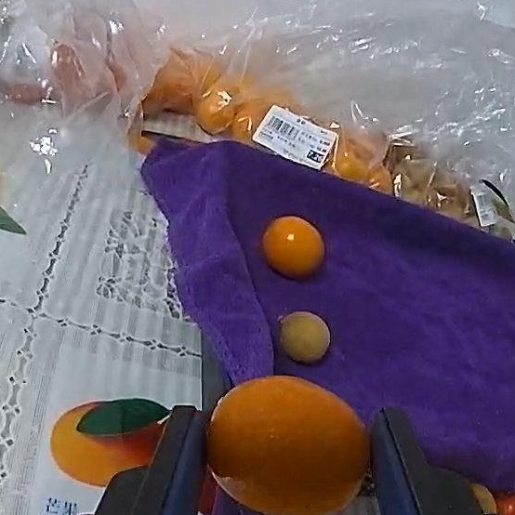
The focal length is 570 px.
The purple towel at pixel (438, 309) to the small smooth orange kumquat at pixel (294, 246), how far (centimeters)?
About 11.9 cm.
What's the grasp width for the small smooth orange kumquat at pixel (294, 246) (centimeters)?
About 3.6 cm.
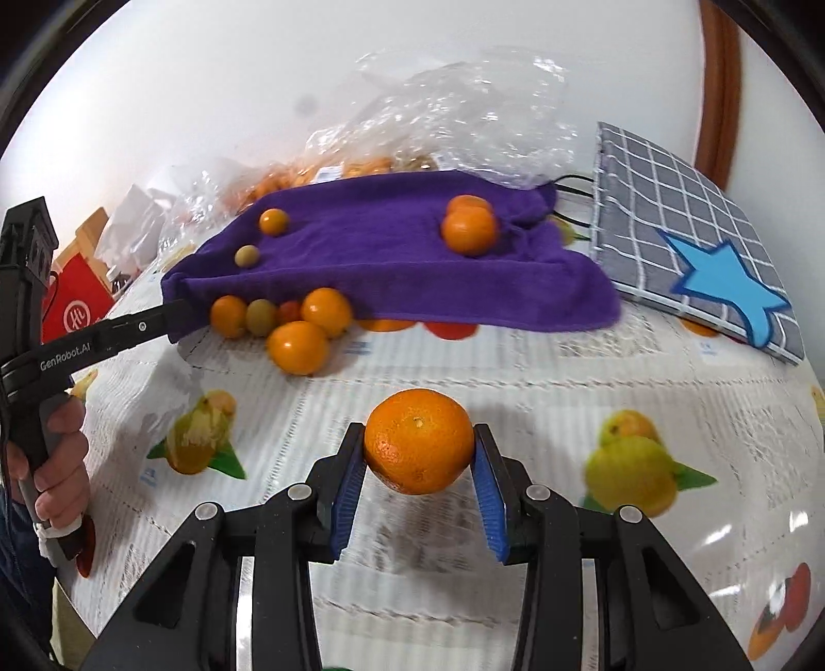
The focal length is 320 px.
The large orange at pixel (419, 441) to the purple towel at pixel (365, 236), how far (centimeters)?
About 24.0 cm.
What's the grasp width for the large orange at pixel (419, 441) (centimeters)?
About 3.8 cm.
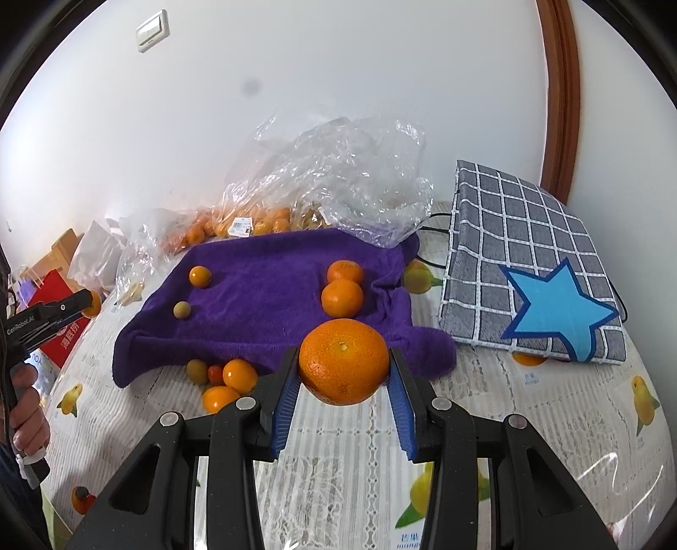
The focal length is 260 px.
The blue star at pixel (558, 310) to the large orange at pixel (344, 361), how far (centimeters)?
About 25.4 cm.
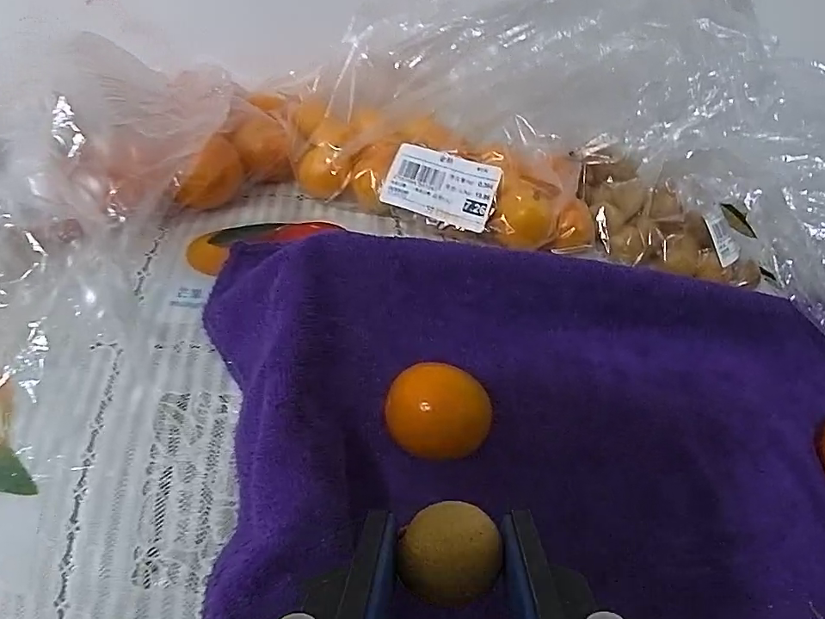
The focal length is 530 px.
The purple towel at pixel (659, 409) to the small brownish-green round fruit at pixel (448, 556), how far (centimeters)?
About 15.2 cm.
